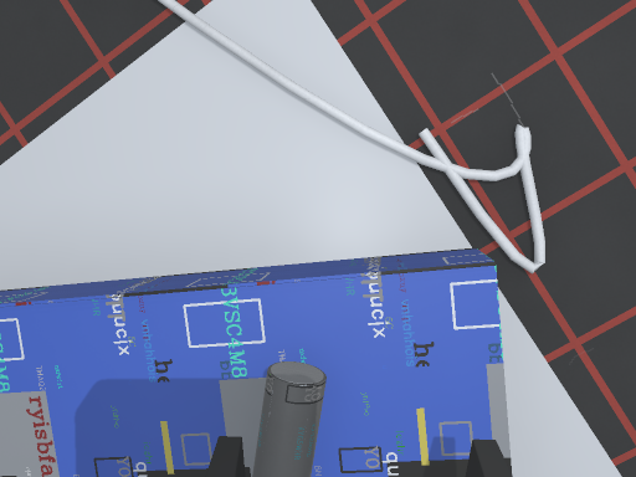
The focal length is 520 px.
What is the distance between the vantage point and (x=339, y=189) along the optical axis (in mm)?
197

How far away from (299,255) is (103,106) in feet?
0.32

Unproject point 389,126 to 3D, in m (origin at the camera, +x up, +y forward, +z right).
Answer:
(0.041, 0.192, 0.026)

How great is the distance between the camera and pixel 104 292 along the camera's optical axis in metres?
0.18

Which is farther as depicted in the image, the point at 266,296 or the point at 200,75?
the point at 200,75

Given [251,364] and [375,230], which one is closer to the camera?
[251,364]

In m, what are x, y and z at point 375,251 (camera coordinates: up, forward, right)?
(-0.005, 0.197, 0.022)

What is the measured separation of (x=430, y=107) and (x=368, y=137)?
0.082ft

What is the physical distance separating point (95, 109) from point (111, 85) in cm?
1.2

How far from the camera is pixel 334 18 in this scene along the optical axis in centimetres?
19.1

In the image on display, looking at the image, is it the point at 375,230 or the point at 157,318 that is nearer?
the point at 157,318

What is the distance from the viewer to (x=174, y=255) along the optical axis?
20.8 centimetres

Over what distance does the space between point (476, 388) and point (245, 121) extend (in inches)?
4.90

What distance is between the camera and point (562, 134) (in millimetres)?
185

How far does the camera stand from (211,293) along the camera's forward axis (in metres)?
0.17

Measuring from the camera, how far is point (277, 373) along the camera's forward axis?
157 millimetres

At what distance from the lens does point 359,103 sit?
0.19 m

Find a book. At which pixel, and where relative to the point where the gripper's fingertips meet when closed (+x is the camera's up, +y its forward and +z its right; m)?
[213, 353], offset (0.024, 0.028, -0.045)

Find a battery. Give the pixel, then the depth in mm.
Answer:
(290,420), 153 mm
